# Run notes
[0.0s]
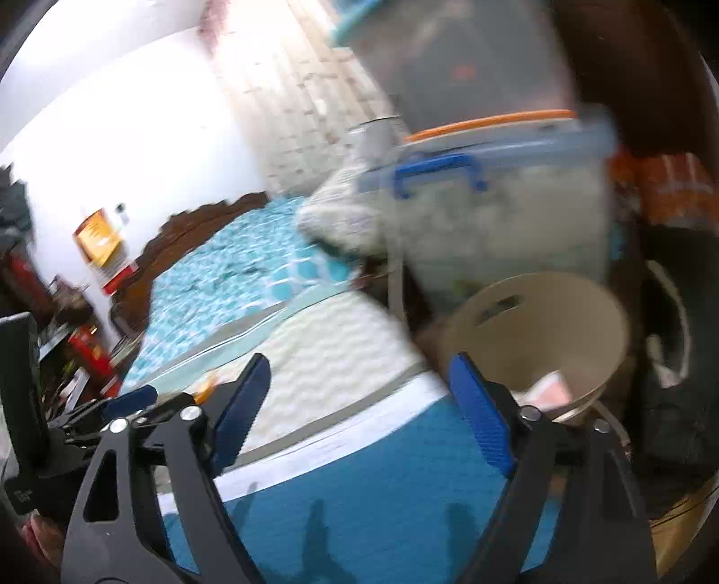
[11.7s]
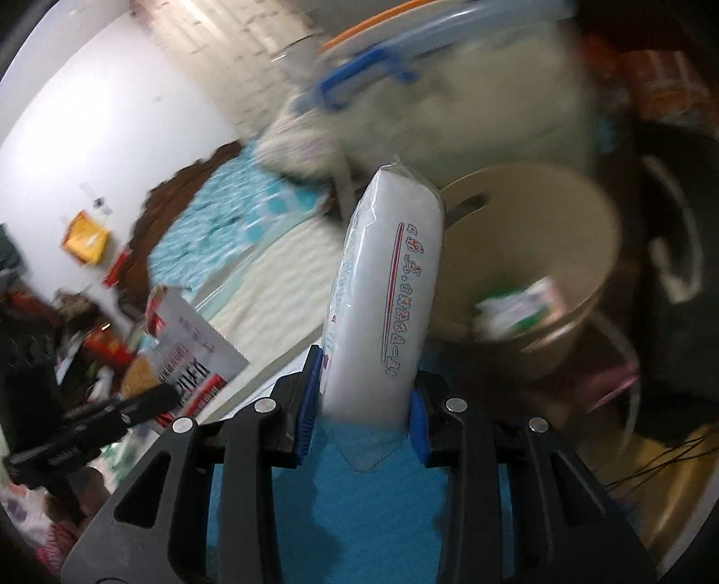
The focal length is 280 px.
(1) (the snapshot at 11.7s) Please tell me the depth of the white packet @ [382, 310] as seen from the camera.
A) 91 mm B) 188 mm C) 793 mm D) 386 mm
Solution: A
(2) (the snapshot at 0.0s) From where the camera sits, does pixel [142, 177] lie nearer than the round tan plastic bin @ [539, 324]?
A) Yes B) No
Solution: B
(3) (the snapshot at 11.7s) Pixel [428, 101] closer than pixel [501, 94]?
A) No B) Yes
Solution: A
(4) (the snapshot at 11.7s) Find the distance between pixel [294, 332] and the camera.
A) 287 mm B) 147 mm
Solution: A
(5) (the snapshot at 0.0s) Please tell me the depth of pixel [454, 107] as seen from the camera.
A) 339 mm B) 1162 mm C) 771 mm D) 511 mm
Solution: A
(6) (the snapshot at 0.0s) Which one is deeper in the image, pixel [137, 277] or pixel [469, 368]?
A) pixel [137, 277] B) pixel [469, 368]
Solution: A
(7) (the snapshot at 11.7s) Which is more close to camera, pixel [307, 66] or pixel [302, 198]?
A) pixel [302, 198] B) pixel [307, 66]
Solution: B
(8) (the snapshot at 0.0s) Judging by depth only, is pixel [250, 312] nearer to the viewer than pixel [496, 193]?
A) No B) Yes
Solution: A
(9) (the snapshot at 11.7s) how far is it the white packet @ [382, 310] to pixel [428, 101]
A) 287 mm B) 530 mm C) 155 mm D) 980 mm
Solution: A
